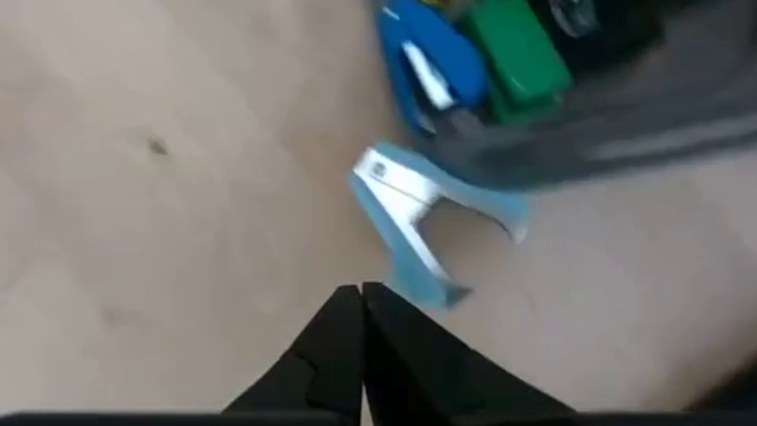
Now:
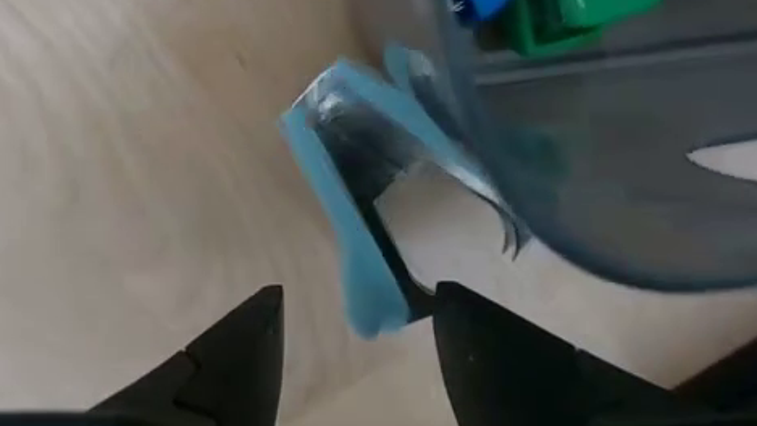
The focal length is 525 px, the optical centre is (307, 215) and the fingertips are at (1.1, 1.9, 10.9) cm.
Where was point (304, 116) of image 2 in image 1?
[361, 175]
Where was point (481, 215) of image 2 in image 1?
[491, 236]
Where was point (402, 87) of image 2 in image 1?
[423, 150]
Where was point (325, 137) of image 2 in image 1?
[375, 186]
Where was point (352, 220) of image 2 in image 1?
[399, 242]
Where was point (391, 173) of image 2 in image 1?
[423, 210]
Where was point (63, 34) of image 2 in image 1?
[221, 143]
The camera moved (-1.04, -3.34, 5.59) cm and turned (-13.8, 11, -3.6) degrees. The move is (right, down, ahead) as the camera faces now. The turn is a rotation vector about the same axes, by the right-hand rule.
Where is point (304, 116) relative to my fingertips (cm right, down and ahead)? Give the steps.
Same point in image 1: (361, 175)
Lens distortion: small
With the camera's turn undone = (361, 175) rotated by (13.8, -11, 3.6) degrees = (266, 43)
Parallax in y = 43 - 116 = -73 px
Pixels from centre = 43 - 215 = -172 px
Depth = (focal length * move down - pixels from centre * move ahead) / parallax = (525 * (-3.34) - (-172) * 5.59) / (-73) = (-1753.5 - (-961.48)) / (-73) = -792.02 / (-73) = 10.8 cm
Right of the camera = (x - centre x) * depth / focal length = (304 - 307) * 10.8 / 525 = -0.1 cm
Down from the camera = (y - centre y) * depth / focal length = (116 - 215) * 10.8 / 525 = -2.0 cm
From the fingertips = (right, down, depth) - fingertips = (-0.1, -2.0, 10.8) - (1.1, 1.9, 10.9) = (-1.2, -3.9, -0.1) cm
Between the fingers? no
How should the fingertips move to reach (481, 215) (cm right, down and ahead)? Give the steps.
Same point in image 1: (491, 236)
Lens distortion: small
With the camera's turn undone = (491, 236) rotated by (13.8, -11, 3.6) degrees = (388, 118)
Parallax in y = 118 - 215 = -97 px
Pixels from centre = 118 - 215 = -97 px
Depth = (focal length * move down - pixels from centre * move ahead) / parallax = (525 * (-3.34) - (-97) * 5.59) / (-97) = (-1753.5 - (-542.23)) / (-97) = -1211.27 / (-97) = 12.5 cm
Right of the camera = (x - centre x) * depth / focal length = (481 - 307) * 12.5 / 525 = 4.1 cm
Down from the camera = (y - centre y) * depth / focal length = (215 - 215) * 12.5 / 525 = 0.0 cm
From the fingertips = (right, down, depth) - fingertips = (4.1, 0.0, 12.5) - (1.1, 1.9, 10.9) = (3.0, -1.9, 1.6) cm
Between the fingers? no
